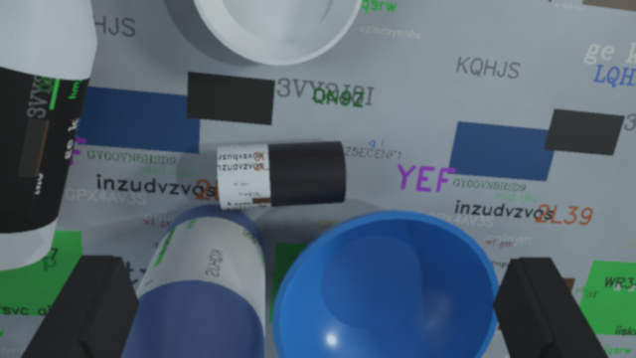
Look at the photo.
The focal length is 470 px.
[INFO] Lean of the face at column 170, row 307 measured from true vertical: 25°
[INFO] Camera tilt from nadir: 19°
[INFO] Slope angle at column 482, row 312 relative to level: 73°
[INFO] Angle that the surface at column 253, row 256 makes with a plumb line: 0°
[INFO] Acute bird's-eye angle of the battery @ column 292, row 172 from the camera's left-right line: 1°
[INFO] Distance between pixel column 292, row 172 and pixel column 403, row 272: 0.082 metres
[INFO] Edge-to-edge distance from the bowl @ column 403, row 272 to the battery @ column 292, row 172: 0.007 metres
